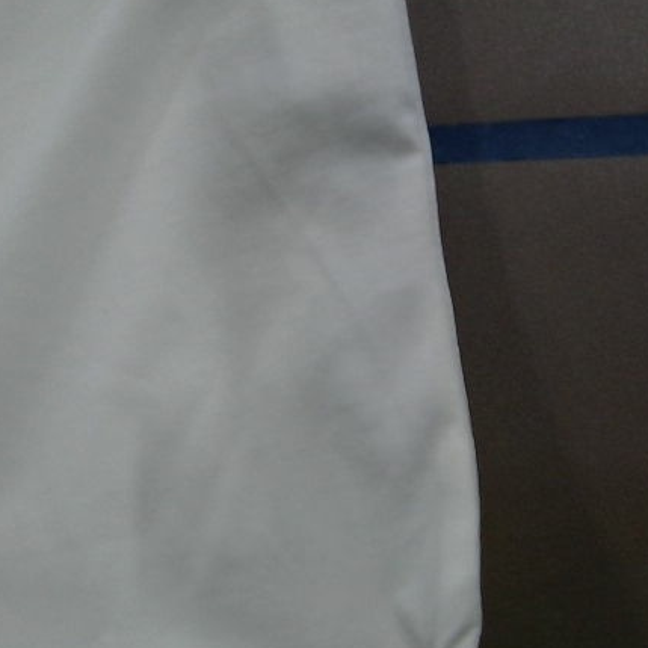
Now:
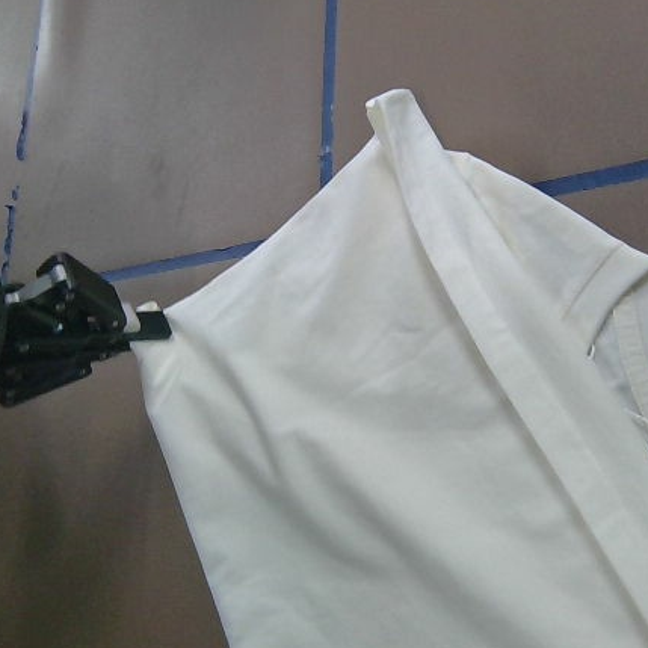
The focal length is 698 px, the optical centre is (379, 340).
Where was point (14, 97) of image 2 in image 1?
out of view
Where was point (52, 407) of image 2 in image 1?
out of view
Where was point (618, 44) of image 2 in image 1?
out of view
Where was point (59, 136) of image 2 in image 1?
out of view
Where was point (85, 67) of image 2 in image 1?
out of view
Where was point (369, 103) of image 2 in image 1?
out of view
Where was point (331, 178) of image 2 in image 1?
out of view
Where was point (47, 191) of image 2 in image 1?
out of view
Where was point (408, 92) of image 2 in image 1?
out of view
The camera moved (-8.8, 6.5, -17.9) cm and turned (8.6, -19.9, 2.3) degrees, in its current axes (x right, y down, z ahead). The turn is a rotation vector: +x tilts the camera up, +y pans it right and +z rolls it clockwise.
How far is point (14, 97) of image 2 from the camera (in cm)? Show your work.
Same point in image 1: out of view, so can't triangulate
Estimated depth ≈ 74.1 cm
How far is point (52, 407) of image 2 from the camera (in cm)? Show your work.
Same point in image 1: out of view, so can't triangulate
Estimated depth ≈ 60.4 cm
